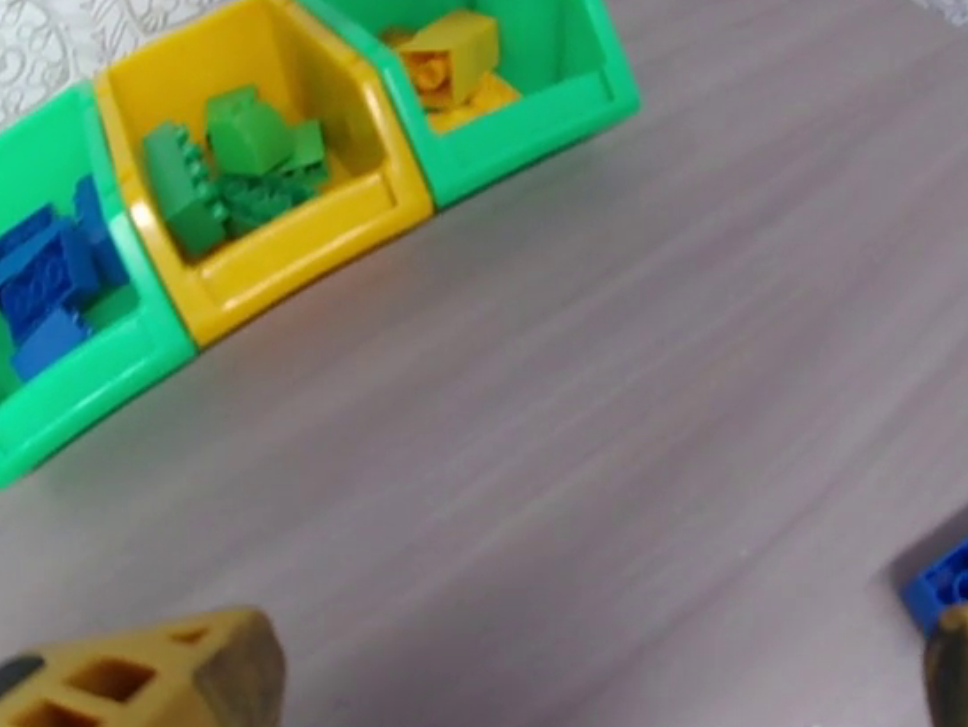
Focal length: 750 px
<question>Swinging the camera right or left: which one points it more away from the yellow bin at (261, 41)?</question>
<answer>right</answer>
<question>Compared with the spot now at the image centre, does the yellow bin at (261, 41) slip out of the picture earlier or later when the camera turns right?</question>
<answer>earlier</answer>
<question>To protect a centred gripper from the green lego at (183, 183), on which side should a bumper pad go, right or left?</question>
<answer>left</answer>
